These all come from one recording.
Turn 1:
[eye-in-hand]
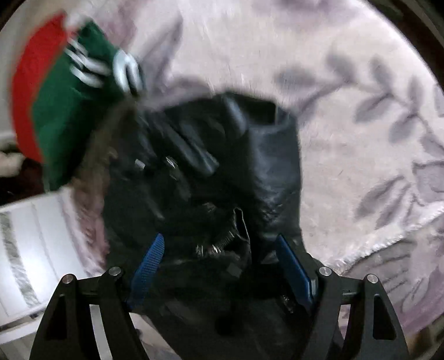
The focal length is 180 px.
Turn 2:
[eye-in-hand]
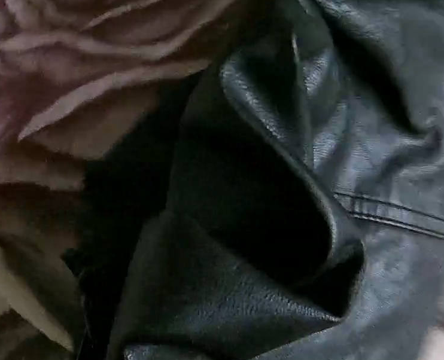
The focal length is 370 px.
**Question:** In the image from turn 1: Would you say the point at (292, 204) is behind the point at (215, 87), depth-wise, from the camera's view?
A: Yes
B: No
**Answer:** B

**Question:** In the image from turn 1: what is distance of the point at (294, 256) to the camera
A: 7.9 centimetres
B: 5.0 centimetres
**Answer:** A

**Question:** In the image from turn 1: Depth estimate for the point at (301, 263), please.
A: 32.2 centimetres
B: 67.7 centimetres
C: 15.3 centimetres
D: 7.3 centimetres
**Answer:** D

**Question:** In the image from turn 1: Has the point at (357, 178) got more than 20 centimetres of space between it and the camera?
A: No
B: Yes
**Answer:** A

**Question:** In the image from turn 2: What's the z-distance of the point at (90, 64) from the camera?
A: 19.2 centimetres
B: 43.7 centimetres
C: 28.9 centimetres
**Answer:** C

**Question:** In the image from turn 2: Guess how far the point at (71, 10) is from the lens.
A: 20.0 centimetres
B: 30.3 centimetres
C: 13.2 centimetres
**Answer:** B

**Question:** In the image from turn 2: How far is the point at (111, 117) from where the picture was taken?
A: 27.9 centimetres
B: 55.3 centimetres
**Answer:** A

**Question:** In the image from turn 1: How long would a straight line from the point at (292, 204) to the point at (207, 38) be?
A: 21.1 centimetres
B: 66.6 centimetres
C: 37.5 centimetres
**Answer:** A

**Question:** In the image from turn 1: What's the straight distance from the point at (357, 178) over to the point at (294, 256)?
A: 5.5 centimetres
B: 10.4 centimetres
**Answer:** B

